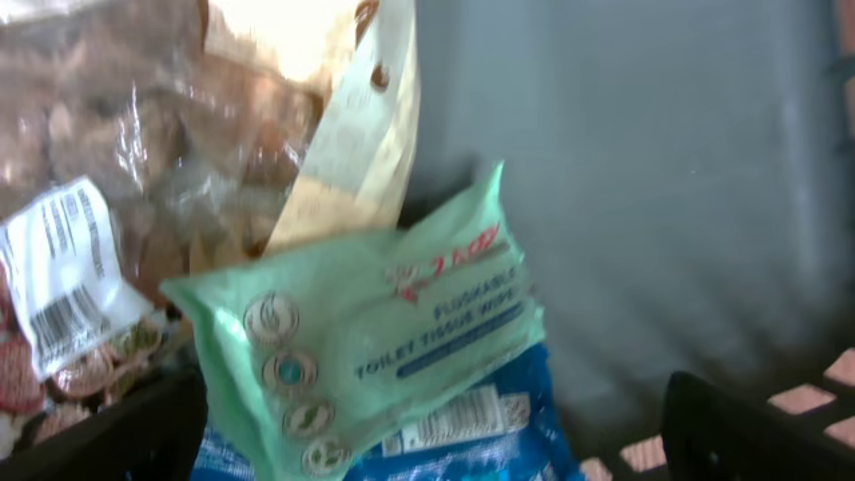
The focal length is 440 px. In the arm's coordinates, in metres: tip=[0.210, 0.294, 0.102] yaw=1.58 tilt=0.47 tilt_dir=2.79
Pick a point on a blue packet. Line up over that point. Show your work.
Blue packet: at (490, 436)
Spot straight below the gripper: (405, 351)
Offset right in the image: about 0.032 m
Offset up in the image: about -0.035 m
Image right, in the arm's axes = (cos(yaw), sin(yaw)) = (cos(1.58), sin(1.58)) = (-0.009, 1.000)
Image up, in the arm's axes = (-sin(yaw), cos(yaw)) = (-1.000, -0.009)
Move = offset right * image right + offset up * image up = 0.032 * (-0.009, 1.000) + (-0.035) * (-1.000, -0.009) = (0.035, 0.032) m
Target = tip + move = (0.210, 0.294) + (0.035, 0.032) = (0.245, 0.326) m
Distance to move = sqrt(0.035^2 + 0.032^2) = 0.047 m
Already lined up (within 0.02 m)? 0.047 >= 0.02, so no
